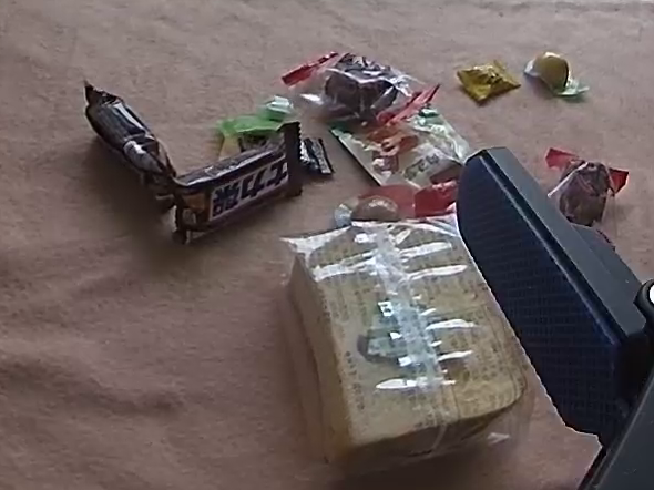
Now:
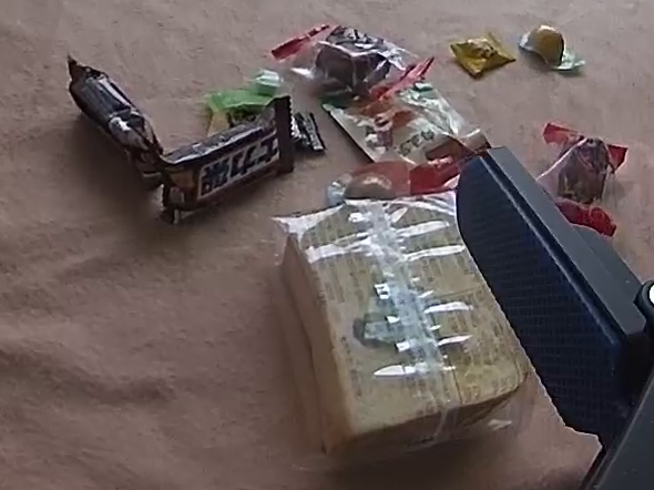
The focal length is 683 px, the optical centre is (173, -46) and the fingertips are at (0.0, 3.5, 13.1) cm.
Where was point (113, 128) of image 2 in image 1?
[128, 151]
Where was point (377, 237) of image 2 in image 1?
[381, 257]
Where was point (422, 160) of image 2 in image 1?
[427, 184]
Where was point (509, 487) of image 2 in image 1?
out of view
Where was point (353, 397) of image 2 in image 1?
[356, 410]
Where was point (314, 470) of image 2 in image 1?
[316, 480]
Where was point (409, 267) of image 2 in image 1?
[412, 286]
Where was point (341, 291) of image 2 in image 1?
[346, 308]
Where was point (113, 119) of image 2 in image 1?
[128, 142]
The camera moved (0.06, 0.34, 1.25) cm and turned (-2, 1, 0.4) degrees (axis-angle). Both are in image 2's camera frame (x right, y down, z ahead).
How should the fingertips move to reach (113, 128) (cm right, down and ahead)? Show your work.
In image 1: (128, 151)
Lens distortion: small
Corrected for the turn = (128, 151) rotated by (2, -1, -0.4) degrees = (118, 126)
Shift in x = 118 - 113 = 5 px, too small to triangulate
Depth by eye: about 31.9 cm
Right of the camera: about -2.8 cm
Down from the camera: about 8.3 cm
Offset = (right, down, depth) - fingertips = (-2.8, 8.3, 31.9) - (0.0, 3.5, 13.1) = (-2.8, 4.8, 18.8) cm
Between the fingers? no
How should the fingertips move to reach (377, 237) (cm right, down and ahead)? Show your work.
In image 1: (381, 257)
Lens distortion: too large to triangulate
Depth by eye: about 25.2 cm
Right of the camera: about 8.3 cm
Down from the camera: about 11.5 cm
Offset = (right, down, depth) - fingertips = (8.3, 11.5, 25.2) - (0.0, 3.5, 13.1) = (8.3, 8.0, 12.1) cm
Between the fingers? no
